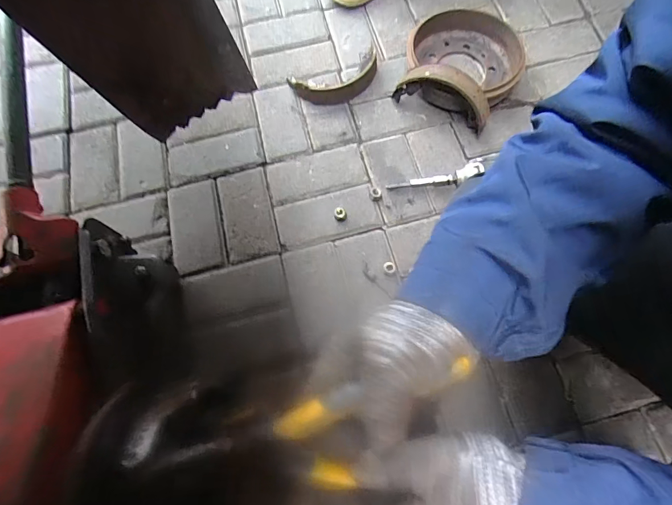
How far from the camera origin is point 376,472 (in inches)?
8.71

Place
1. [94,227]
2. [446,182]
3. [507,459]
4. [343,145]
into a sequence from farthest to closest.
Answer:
[343,145] → [446,182] → [94,227] → [507,459]

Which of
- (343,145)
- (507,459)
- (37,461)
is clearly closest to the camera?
(507,459)

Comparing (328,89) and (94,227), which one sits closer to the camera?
(94,227)

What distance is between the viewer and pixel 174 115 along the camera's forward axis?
518 millimetres

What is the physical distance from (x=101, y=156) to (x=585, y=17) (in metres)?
1.199

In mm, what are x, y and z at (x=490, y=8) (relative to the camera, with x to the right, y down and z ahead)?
(381, -600, 914)

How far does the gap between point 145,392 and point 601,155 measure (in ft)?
1.203

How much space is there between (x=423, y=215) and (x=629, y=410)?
1.503 ft

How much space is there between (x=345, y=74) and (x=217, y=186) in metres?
0.398

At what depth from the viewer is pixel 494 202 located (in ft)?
0.817

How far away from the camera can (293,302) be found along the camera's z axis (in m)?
0.669

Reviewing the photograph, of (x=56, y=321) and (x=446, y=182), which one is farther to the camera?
(x=446, y=182)

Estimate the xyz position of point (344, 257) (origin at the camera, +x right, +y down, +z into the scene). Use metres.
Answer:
(0.016, 0.008, 0.703)

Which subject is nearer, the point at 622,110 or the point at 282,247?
the point at 622,110

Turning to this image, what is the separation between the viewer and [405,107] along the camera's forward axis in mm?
832

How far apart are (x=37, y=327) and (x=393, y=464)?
537 mm

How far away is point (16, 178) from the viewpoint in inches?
23.28

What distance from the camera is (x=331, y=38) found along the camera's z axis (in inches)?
36.87

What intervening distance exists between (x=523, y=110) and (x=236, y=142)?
61.7cm

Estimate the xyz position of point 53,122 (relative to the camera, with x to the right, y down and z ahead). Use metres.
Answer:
(-0.608, -0.282, 0.845)

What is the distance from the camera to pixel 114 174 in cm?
82.8

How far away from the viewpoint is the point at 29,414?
0.487m
